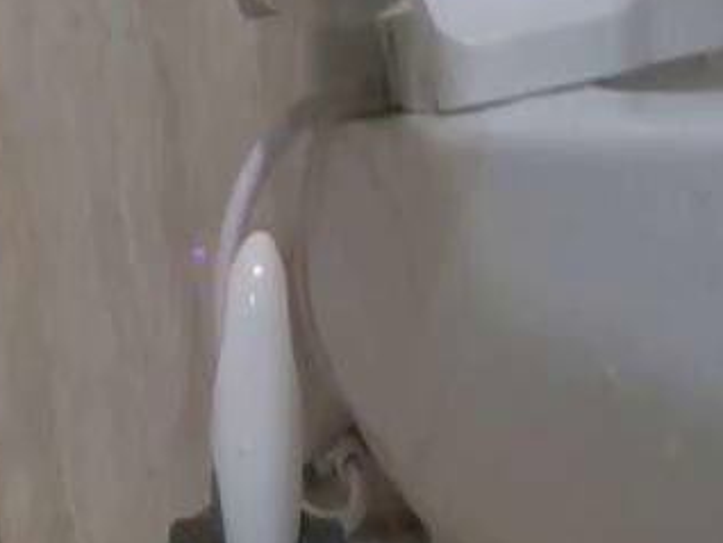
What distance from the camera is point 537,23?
345 mm

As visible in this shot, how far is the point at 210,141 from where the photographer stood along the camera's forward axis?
2.093ft

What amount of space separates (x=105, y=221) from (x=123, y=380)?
0.355ft

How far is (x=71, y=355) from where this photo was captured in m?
0.62

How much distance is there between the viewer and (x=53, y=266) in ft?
2.02

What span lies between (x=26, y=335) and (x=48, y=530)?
0.446 ft

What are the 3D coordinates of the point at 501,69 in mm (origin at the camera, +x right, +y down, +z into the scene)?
(57, -64, 333)

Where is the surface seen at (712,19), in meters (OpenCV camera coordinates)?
(0.155, -0.084, 0.368)

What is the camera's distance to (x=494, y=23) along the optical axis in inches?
13.40

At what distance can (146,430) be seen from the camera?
2.146 ft

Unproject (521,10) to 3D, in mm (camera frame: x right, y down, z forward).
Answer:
(68, -86, 349)

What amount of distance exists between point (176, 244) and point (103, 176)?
0.08 m

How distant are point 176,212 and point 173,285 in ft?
0.16

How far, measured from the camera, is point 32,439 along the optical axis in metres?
0.62

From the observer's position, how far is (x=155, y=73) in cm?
62.6

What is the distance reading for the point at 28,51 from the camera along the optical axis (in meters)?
0.60
